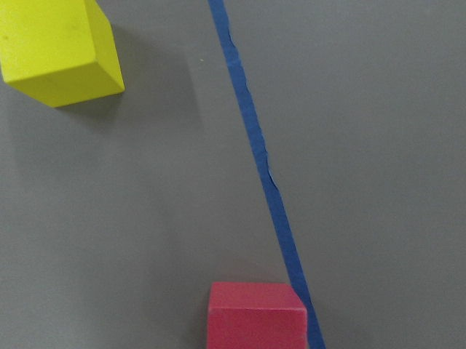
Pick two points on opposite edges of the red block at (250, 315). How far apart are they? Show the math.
Physical span ≈ 5.0 cm
Opposite edges: (208, 315), (306, 315)
Span in pixels = 306 - 208 = 98 px
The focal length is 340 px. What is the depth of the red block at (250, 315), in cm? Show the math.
Depth = focal length · physical span / span in pixels = 340 · 5.0 / 98 = 17.3 cm
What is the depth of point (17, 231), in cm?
22.2
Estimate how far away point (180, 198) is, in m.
0.226
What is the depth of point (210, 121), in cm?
22.8
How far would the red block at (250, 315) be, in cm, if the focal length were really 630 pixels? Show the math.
Depth = focal length · physical span / span in pixels = 630 · 5.0 / 98 = 32.1 cm
